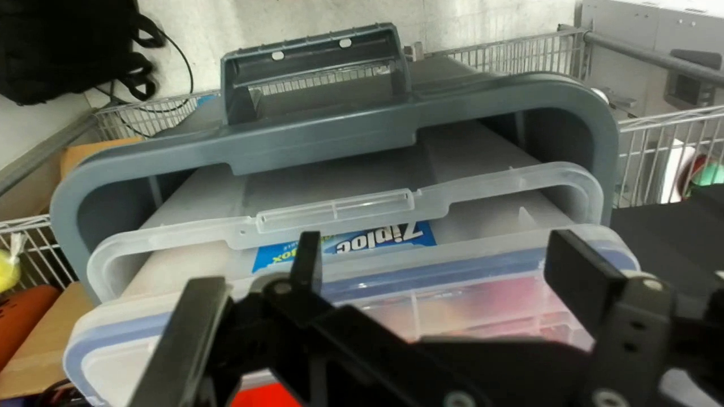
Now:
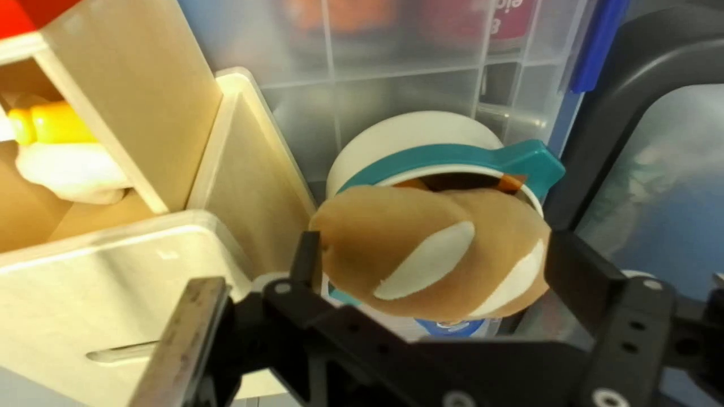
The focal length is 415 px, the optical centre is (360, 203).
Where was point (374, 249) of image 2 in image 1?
out of view
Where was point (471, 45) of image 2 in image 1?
hidden
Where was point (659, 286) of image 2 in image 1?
on the gripper
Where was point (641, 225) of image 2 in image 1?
out of view
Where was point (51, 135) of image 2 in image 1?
out of view
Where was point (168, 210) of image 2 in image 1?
out of view
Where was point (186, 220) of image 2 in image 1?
out of view
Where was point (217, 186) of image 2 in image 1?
out of view
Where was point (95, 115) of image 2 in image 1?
out of view
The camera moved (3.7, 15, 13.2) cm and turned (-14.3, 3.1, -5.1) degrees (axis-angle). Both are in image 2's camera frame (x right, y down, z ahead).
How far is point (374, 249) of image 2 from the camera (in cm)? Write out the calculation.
Same point in image 1: out of view, so can't triangulate
Depth ≈ 16.7 cm
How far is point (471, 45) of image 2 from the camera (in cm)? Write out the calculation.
Same point in image 1: hidden, so can't triangulate
Depth ≈ 22.5 cm
